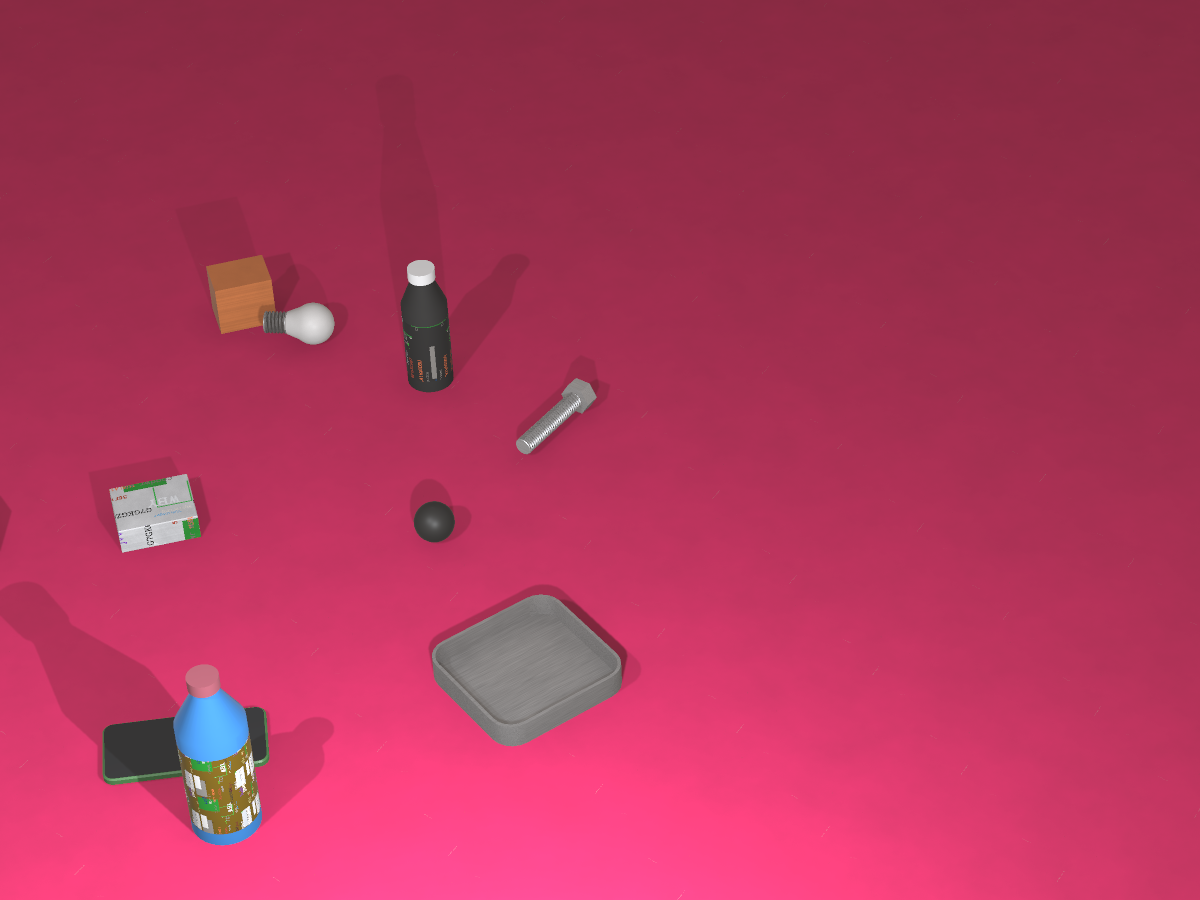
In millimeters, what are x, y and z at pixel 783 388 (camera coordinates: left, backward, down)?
(-202, -3164, -68)

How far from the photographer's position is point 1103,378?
3.16 meters

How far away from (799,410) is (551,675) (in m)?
0.48

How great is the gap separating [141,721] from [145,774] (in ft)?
0.24

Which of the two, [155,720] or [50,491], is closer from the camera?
[155,720]

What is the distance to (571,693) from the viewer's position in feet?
9.21

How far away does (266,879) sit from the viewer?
263.9cm

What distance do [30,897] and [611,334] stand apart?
0.98 m

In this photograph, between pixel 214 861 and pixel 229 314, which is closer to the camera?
pixel 214 861

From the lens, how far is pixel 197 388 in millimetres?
3200

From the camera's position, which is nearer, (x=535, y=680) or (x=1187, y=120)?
(x=535, y=680)

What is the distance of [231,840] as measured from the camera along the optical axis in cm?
267.1

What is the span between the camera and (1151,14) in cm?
373.0

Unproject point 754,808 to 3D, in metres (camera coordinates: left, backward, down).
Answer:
(-0.145, -2.686, 0.335)

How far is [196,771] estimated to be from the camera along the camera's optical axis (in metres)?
2.61

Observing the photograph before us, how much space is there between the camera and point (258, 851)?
2.67m

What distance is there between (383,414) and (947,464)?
2.027 ft
